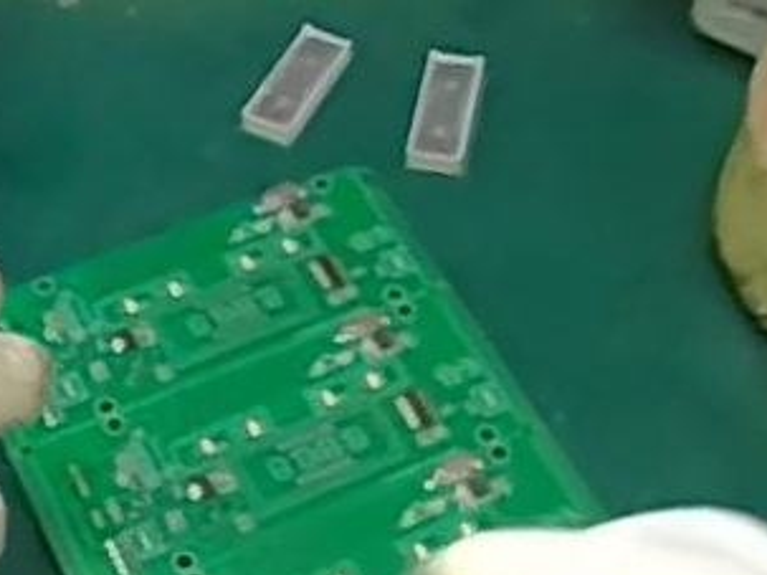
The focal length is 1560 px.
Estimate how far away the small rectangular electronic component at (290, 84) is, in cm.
43.4
